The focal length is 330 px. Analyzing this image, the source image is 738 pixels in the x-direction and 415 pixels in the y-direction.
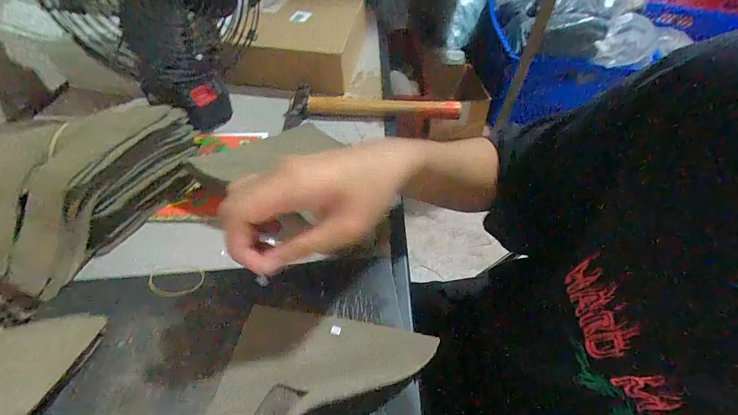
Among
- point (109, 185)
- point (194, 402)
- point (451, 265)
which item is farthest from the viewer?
point (451, 265)

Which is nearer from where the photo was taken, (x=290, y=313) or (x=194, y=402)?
(x=194, y=402)

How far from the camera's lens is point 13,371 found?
0.226 m

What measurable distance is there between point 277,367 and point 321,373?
0.035 metres

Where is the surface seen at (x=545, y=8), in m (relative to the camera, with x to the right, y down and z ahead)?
(0.548, -0.617, 1.028)

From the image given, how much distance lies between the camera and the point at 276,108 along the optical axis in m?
0.588

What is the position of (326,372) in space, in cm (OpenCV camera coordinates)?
(-3.2, 12.4, 24.9)

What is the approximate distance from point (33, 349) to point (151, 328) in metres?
0.071

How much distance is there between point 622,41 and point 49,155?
1617 millimetres

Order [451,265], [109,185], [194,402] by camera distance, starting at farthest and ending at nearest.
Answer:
1. [451,265]
2. [109,185]
3. [194,402]

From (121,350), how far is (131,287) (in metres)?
0.059

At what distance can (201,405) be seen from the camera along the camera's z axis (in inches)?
9.21

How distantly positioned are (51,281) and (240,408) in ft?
0.677

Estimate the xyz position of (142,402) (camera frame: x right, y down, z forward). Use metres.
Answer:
(-0.161, 0.138, 0.235)

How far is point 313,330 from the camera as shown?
273 millimetres

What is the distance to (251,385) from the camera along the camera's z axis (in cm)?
24.2

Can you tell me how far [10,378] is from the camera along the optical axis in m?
0.224

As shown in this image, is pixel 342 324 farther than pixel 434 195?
No

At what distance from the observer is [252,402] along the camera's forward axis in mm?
236

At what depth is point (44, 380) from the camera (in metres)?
0.227

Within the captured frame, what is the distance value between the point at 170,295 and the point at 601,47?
1.507 m

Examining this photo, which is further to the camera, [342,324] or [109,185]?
[109,185]

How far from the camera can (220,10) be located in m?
0.443
